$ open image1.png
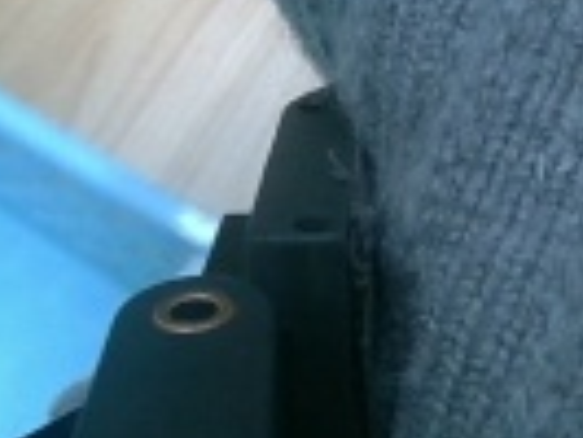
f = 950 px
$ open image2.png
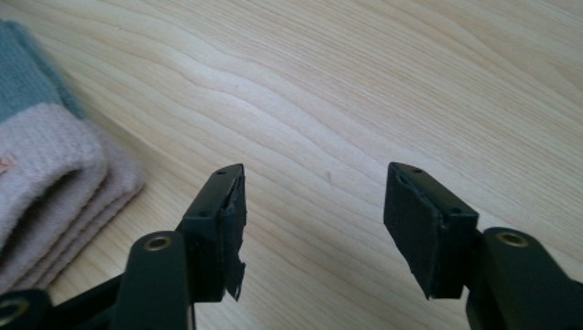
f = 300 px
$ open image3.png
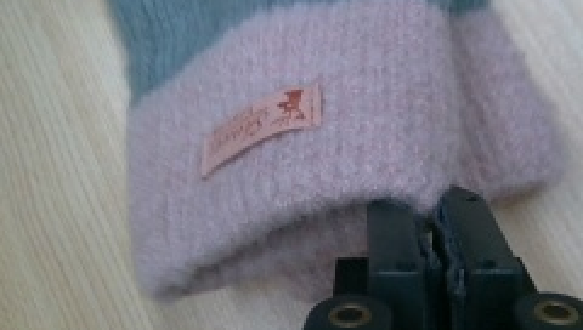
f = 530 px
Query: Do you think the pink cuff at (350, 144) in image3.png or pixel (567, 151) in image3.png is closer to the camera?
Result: pink cuff at (350, 144) in image3.png
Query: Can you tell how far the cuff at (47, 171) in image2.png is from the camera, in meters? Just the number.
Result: 0.119
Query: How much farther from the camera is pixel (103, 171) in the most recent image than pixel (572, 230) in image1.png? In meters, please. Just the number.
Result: 0.081
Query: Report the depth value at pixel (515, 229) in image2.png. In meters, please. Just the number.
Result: 0.148
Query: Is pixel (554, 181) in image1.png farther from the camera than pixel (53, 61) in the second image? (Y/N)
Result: N
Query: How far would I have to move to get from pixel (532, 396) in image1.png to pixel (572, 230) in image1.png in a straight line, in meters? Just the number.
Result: 0.016
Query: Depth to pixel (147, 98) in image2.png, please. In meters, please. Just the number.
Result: 0.176
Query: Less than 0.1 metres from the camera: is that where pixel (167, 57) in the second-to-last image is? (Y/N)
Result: N
